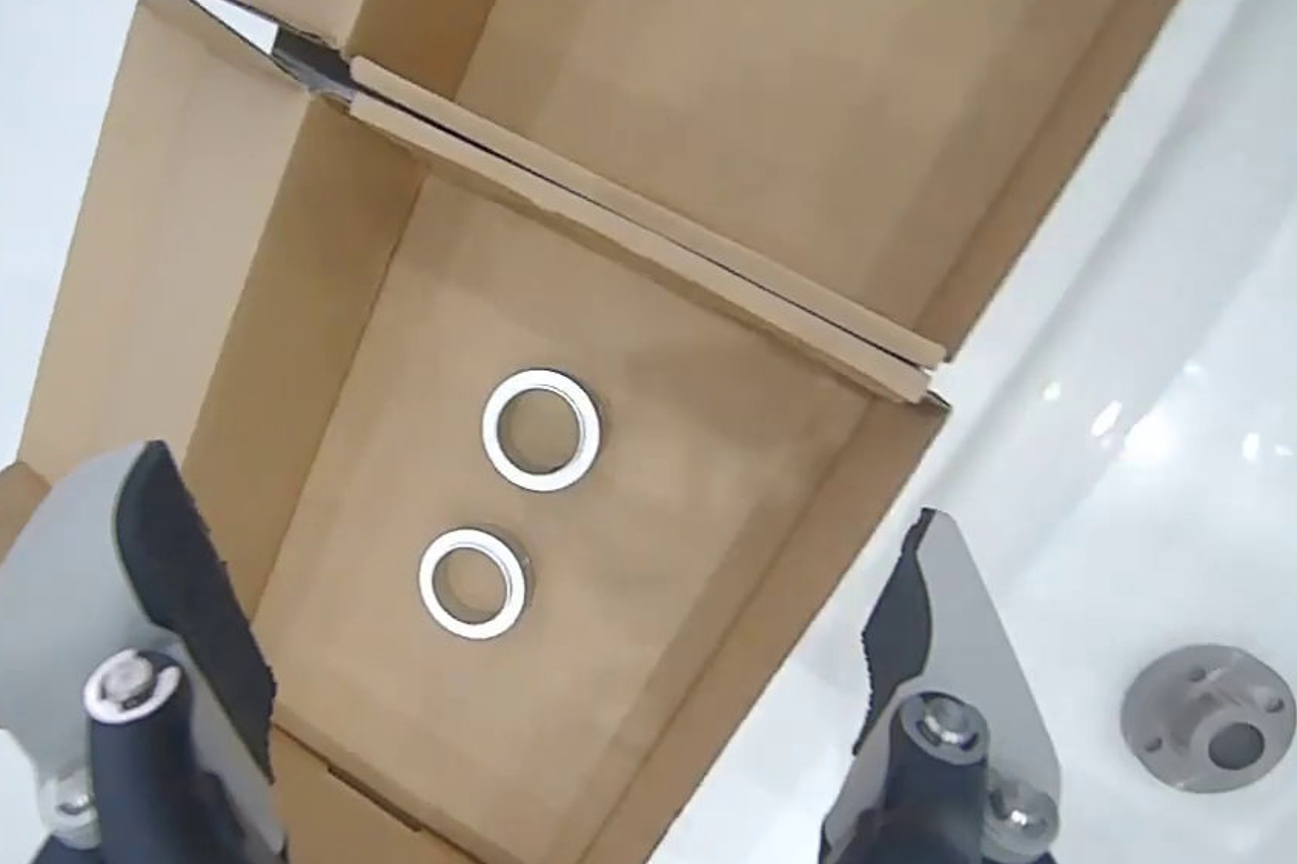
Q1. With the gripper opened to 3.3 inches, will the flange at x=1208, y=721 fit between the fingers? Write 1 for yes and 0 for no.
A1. 1

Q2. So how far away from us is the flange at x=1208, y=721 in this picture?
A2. 9.5 inches.

